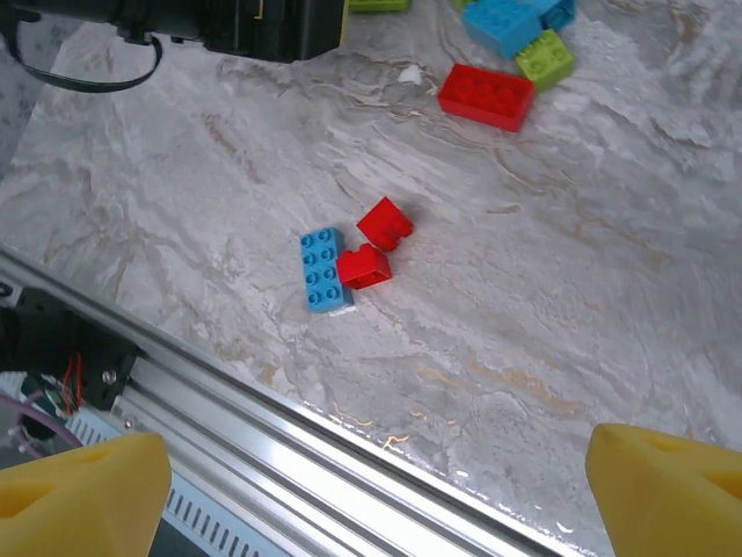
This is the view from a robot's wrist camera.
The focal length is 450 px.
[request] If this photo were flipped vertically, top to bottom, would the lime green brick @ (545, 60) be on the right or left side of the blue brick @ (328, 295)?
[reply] right
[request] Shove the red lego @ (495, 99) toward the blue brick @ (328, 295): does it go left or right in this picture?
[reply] left
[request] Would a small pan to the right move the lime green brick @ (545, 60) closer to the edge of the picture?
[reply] no
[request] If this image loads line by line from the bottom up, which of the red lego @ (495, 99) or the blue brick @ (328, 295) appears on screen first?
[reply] the blue brick
